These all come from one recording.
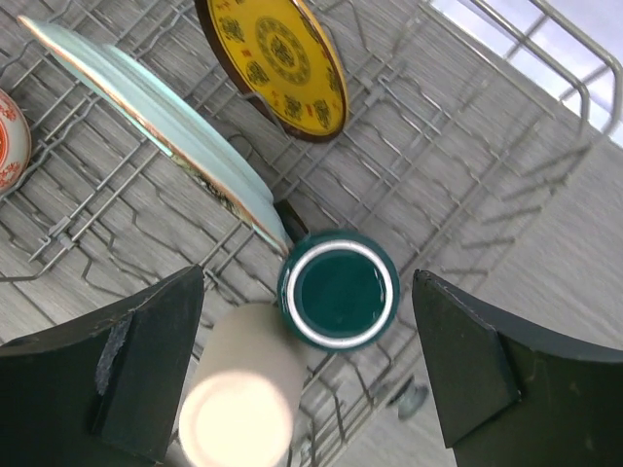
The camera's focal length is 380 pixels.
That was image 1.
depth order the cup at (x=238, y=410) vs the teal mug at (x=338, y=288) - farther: The teal mug
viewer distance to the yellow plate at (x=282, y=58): 28.9 centimeters
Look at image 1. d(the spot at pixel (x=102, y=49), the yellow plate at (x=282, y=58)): 14.5 centimeters
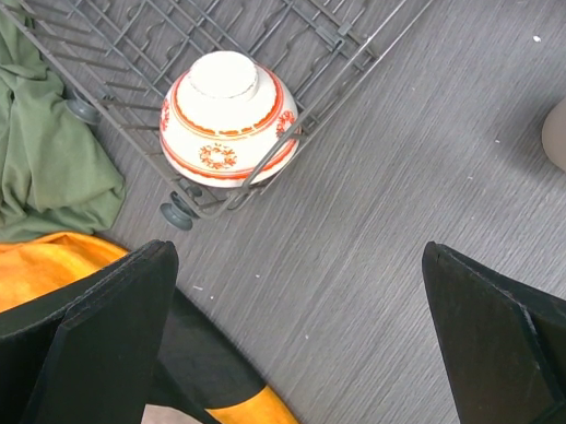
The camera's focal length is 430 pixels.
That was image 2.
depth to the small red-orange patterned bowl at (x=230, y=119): 30.1 centimeters
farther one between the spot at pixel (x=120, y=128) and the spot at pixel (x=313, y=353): The spot at pixel (x=313, y=353)
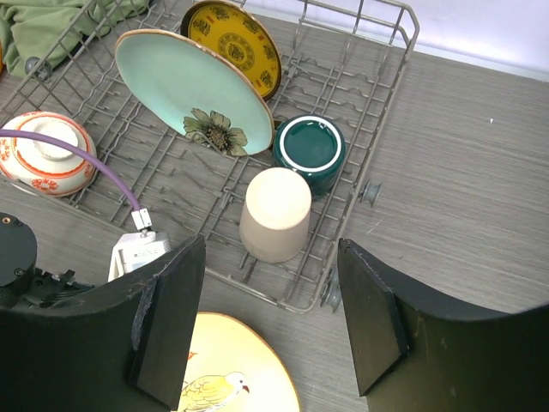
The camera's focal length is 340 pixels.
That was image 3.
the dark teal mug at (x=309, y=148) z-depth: 37.9 centimeters
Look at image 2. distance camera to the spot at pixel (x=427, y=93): 33.9 centimeters
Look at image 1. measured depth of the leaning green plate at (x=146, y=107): 16.1 centimeters
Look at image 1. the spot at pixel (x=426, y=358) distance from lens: 13.0 centimeters
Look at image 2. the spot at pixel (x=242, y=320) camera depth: 42.4 centimeters
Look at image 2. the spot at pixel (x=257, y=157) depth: 31.4 centimeters
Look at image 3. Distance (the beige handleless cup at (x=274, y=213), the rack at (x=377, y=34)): 41.5 centimeters
